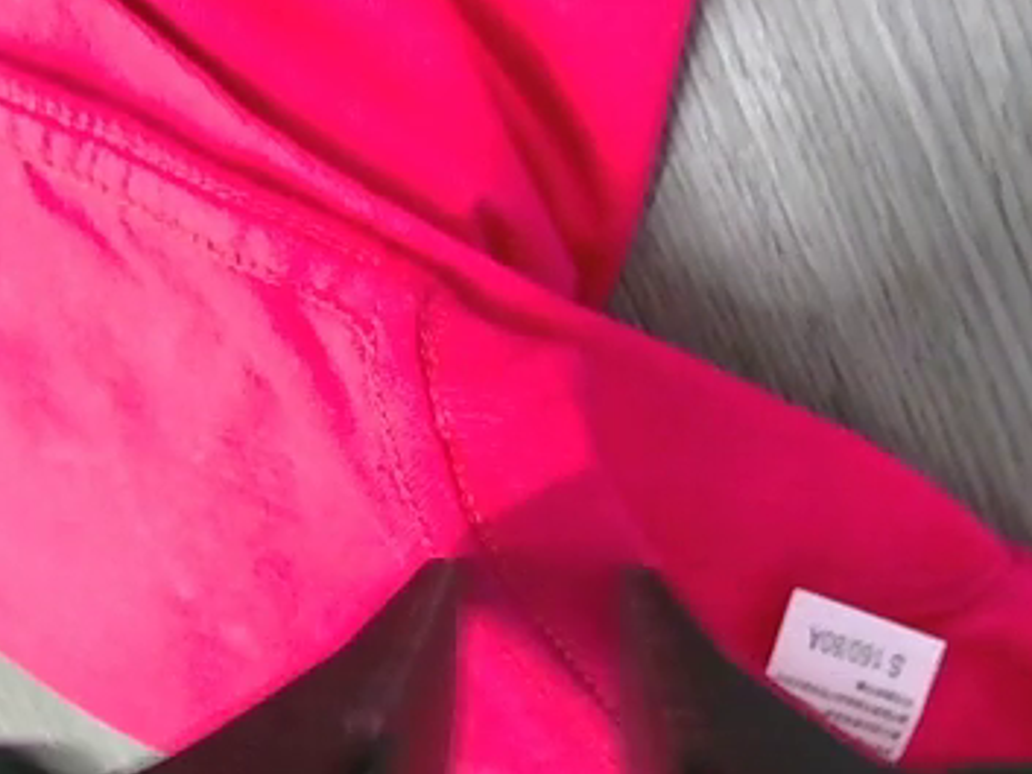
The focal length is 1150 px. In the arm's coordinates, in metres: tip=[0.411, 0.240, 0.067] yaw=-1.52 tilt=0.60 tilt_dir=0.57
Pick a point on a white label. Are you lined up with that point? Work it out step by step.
White label: at (852, 664)
Spot straight below the gripper: (532, 589)
Error right in the picture ~ 0.040 m
Error up in the picture ~ -0.016 m
Picture right, in the arm's axes = (cos(yaw), sin(yaw)) = (cos(-1.52), sin(-1.52)) = (0.051, -0.999)
Picture up, in the arm's axes = (-sin(yaw), cos(yaw)) = (0.999, 0.051)
Move = error right * picture right + error up * picture up = 0.040 * (0.051, -0.999) + (-0.016) * (0.999, 0.051) = (-0.014, -0.041) m
Target = tip + move = (0.411, 0.240) + (-0.014, -0.041) = (0.397, 0.199) m
Distance to move = sqrt((-0.014)**2 + (-0.041)**2) = 0.043 m
Lined up (within 0.02 m)? 0.043 >= 0.02, so no
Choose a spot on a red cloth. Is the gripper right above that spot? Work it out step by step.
Red cloth: at (135, 144)
Spot straight below the gripper: (532, 589)
Error right in the picture ~ -0.057 m
Error up in the picture ~ 0.054 m
Picture right, in the arm's axes = (cos(yaw), sin(yaw)) = (cos(-1.52), sin(-1.52)) = (0.051, -0.999)
Picture up, in the arm's axes = (-sin(yaw), cos(yaw)) = (0.999, 0.051)
Move = error right * picture right + error up * picture up = -0.057 * (0.051, -0.999) + 0.054 * (0.999, 0.051) = (0.051, 0.060) m
Target = tip + move = (0.411, 0.240) + (0.051, 0.060) = (0.462, 0.300) m
Distance to move = sqrt(0.051**2 + 0.060**2) = 0.079 m
Lined up (within 0.02 m)? 0.079 >= 0.02, so no
